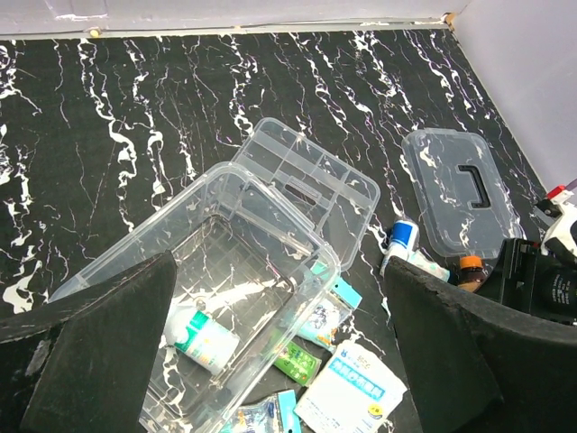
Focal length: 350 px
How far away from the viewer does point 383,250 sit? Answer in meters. 0.511 m.
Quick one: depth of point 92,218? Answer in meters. Around 0.411 m.
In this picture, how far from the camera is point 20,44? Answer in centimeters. It's about 46.7 cm away.
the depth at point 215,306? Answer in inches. Maybe 16.4 in.
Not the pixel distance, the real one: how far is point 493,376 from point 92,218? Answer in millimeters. My estimate is 432 mm.
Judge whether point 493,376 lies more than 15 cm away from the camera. no
